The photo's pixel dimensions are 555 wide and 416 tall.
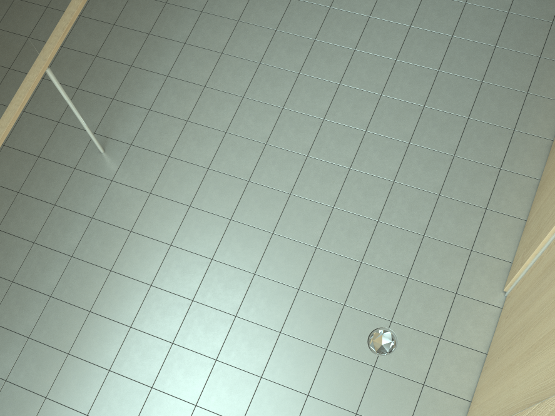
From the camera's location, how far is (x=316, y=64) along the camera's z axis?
4.45 meters

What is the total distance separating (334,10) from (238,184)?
1.65 m

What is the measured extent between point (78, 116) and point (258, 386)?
221 cm

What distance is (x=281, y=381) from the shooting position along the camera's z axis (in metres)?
3.23

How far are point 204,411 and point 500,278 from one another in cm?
209

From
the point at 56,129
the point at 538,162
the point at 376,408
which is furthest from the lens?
the point at 56,129

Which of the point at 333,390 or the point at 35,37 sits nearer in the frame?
the point at 333,390

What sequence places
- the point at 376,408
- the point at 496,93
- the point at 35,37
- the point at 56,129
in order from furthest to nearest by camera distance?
1. the point at 35,37
2. the point at 56,129
3. the point at 496,93
4. the point at 376,408

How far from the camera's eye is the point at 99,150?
13.9 feet

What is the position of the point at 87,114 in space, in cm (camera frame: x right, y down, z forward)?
(-146, -68, 446)

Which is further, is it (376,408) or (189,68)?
(189,68)

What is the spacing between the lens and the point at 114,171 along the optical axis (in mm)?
4175

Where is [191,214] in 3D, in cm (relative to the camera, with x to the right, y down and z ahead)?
(-61, 6, 391)

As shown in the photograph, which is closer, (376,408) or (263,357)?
(376,408)

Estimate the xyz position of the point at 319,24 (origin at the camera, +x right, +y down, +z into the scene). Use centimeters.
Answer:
(33, -135, 464)

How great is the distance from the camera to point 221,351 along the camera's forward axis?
337 centimetres

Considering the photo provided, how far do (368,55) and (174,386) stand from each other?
9.32 ft

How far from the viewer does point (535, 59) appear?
13.9 feet

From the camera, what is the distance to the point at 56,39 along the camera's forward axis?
362 cm

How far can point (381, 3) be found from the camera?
4670 mm

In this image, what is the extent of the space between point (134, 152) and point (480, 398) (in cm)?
298

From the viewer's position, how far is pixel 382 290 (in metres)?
3.47

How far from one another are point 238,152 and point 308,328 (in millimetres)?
1450
